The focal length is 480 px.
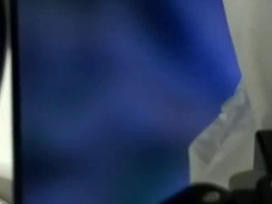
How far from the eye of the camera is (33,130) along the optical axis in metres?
0.227

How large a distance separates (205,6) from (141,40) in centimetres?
3.9

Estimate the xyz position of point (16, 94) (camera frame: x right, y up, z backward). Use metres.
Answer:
(-0.056, 0.003, -0.237)

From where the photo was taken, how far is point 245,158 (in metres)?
0.168

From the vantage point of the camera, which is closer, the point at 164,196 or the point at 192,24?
the point at 164,196

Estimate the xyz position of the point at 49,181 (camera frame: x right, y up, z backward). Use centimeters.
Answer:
(-3.7, -3.5, -21.5)

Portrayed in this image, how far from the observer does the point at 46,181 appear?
0.706ft

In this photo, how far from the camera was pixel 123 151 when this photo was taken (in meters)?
0.219

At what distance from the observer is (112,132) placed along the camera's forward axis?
0.733ft

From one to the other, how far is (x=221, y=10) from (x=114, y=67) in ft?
0.208

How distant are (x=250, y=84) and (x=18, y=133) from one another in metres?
0.114

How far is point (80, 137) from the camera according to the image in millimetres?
224

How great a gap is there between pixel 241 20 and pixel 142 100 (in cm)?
7.5

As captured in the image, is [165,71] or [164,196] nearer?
[164,196]

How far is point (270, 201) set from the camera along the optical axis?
0.116 m

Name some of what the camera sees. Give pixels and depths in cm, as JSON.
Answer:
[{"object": "thin white paper napkin", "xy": [268, 12], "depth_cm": 16.7}]

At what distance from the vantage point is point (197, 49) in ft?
0.787

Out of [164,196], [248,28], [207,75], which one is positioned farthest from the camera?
[207,75]
